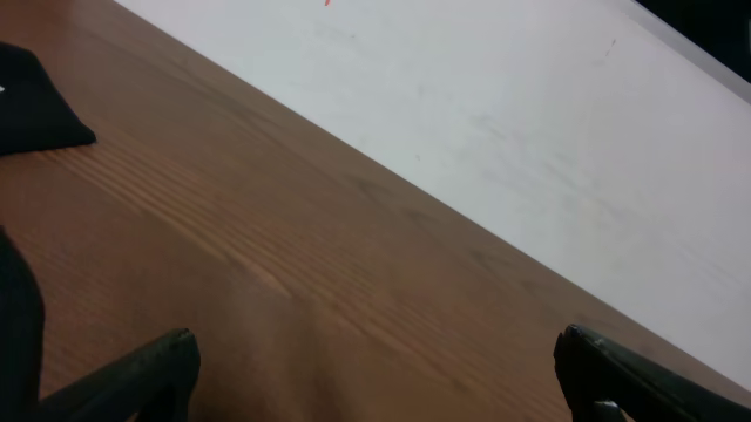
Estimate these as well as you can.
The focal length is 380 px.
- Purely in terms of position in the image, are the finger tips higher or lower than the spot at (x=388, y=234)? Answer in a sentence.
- The finger tips are lower in the image.
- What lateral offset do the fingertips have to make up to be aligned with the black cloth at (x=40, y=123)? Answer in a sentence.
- The horizontal offset in the image from the tool tip to the black cloth at (x=40, y=123) is 276 mm to the left.
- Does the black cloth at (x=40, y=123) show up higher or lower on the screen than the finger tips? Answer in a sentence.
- The black cloth at (x=40, y=123) is higher in the image.
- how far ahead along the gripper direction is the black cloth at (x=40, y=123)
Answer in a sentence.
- The black cloth at (x=40, y=123) lies ahead of the gripper tips, along the gripper axis, by 237 mm.
